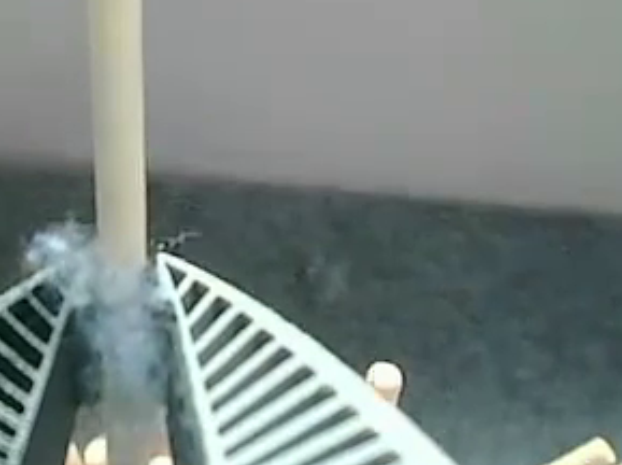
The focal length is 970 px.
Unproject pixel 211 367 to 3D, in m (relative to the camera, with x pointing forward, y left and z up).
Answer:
(0.107, 0.011, -0.015)

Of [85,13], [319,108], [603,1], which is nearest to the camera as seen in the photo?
[85,13]

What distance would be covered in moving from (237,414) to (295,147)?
0.312m

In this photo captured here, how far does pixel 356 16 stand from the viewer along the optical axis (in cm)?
34.8

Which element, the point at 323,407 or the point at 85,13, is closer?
the point at 323,407

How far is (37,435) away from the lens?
0.100 meters

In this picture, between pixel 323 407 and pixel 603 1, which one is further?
pixel 603 1

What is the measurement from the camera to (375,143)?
0.411 m

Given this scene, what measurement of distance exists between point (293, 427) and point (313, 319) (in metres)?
0.301

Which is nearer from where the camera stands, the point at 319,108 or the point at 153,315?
the point at 153,315

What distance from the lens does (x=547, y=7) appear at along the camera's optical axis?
35.5cm

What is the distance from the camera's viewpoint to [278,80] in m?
0.371

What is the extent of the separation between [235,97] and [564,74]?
12.6 cm

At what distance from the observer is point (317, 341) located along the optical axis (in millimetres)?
392

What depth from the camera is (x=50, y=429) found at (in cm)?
10.5

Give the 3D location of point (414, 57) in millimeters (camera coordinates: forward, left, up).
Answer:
(369, -39, 66)

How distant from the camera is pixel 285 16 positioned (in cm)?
34.3

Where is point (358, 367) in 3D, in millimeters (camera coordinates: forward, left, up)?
(392, -18, -51)

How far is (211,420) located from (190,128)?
297 mm

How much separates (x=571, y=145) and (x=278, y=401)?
0.349m

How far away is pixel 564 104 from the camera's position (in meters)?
0.405

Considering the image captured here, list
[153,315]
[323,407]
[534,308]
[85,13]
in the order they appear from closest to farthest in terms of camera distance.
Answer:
[323,407] < [153,315] < [85,13] < [534,308]

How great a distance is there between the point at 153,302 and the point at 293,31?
0.799ft
